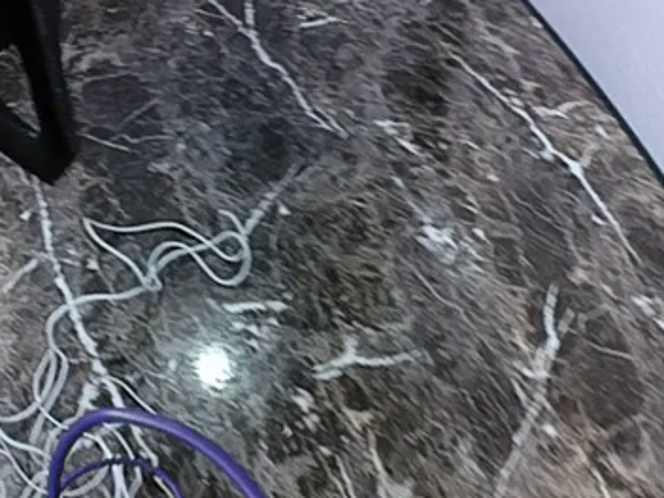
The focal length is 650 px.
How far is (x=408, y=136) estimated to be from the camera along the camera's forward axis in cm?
52.2

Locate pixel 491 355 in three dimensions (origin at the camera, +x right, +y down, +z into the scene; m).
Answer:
(0.106, 0.069, 0.415)

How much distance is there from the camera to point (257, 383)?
1.258 feet

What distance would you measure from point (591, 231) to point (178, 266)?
1.048ft

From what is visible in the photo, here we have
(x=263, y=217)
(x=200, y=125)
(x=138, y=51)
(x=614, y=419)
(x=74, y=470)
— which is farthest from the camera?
(x=138, y=51)

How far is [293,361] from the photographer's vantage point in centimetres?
39.5

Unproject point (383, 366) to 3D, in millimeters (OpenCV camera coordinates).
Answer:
(33, 74, 401)

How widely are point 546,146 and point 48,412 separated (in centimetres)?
44.6

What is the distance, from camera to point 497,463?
1.221 ft

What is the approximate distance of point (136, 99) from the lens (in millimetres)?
512

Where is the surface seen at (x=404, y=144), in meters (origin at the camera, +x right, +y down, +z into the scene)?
(0.059, -0.085, 0.516)

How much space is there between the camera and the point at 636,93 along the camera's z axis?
23.08 inches

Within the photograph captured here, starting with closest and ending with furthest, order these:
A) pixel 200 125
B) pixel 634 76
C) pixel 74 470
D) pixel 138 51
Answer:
pixel 74 470, pixel 200 125, pixel 138 51, pixel 634 76

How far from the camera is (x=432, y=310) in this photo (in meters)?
0.430

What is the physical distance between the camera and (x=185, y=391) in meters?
0.374

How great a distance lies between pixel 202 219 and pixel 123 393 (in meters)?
0.139

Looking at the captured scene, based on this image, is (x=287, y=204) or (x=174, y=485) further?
(x=287, y=204)

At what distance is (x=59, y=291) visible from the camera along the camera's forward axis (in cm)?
40.1

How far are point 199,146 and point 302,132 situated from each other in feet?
0.272

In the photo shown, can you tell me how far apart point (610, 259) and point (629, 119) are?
0.205 meters

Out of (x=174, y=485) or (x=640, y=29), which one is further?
(x=640, y=29)

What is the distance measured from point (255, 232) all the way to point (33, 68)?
0.277 m

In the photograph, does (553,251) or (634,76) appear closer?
(553,251)
